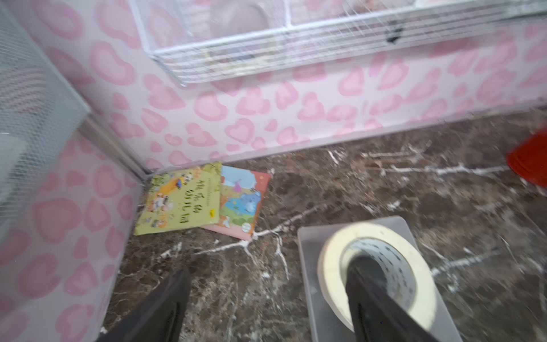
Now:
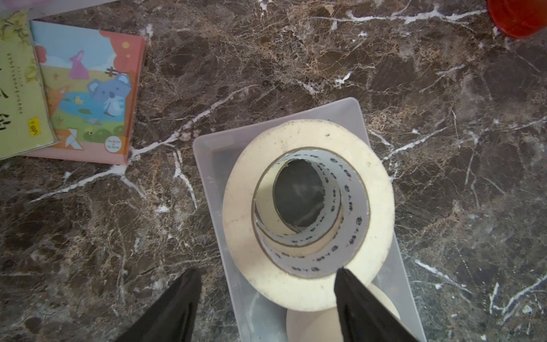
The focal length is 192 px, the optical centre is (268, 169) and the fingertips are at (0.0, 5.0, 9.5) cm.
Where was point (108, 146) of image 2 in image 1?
[243, 227]
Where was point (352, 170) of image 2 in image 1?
[401, 255]
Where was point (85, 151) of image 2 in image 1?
[230, 229]
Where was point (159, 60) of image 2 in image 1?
[275, 185]
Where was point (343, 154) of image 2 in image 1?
[393, 245]
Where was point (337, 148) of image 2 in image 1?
[389, 241]
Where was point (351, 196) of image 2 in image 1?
[403, 275]
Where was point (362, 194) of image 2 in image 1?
[410, 272]
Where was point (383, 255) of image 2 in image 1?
[431, 316]
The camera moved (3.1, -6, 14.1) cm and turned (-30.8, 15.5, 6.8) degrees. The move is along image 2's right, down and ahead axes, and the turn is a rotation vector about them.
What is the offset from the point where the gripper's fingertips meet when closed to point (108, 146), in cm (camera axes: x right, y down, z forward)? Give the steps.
Match in image 1: (243, 227)
Lens distortion: small
Without the rotation = (243, 227) rotated by (30.8, -15.5, -6.8) degrees = (188, 127)
Shift in x = 188 − 108 = 80 px
Pixels from centre = 188 − 268 = -80 px
Depth = (focal length × move right − pixels from centre × move ahead) / shift = (192 × 3.1 − (-80) × 14.1) / 80 = (595.2 − (-1128)) / 80 = 1723.2 / 80 = 21.5 cm
Right of the camera = (x − centre x) × depth / focal length = (108 − 268) × 21.5 / 192 = -17.9 cm
Down from the camera = (y − centre y) × depth / focal length = (146 − 169) × 21.5 / 192 = -2.6 cm
Offset = (right, down, depth) − fingertips = (-17.9, -2.6, 21.5) − (0.0, 5.0, 9.5) = (-17.9, -7.6, 12.0) cm
Between the fingers? no
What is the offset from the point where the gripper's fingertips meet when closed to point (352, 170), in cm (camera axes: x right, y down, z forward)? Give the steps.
Match in image 1: (401, 255)
Lens distortion: small, but non-square pixels can throw off triangulation
Estimated depth ≈ 13.3 cm
Right of the camera = (x − centre x) × depth / focal length = (352 − 268) × 13.3 / 192 = 5.8 cm
Down from the camera = (y − centre y) × depth / focal length = (170 − 169) × 13.3 / 192 = 0.1 cm
Offset = (right, down, depth) − fingertips = (5.8, 0.1, 13.3) − (0.0, 5.0, 9.5) = (5.8, -4.9, 3.8) cm
Between the fingers? no
